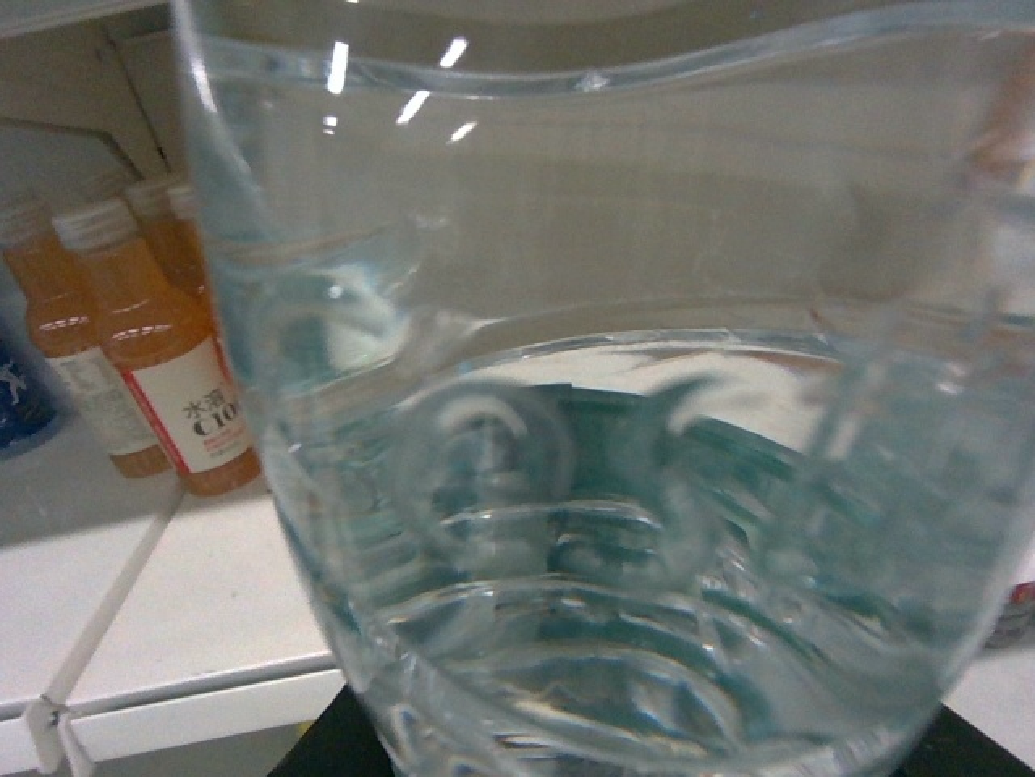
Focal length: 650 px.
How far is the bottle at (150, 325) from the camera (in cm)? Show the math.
Physical size ≈ 19.3 cm
Edge pixels: (81, 209), (244, 481)
Size in pixels = sqrt((244 - 81)^2 + (481 - 209)^2) = 317 px
Depth = focal length * physical size / size in pixels = 650 * 19.3 / 317 = 39.6 cm
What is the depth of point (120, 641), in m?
0.345
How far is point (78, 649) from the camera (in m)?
0.339
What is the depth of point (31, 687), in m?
0.319
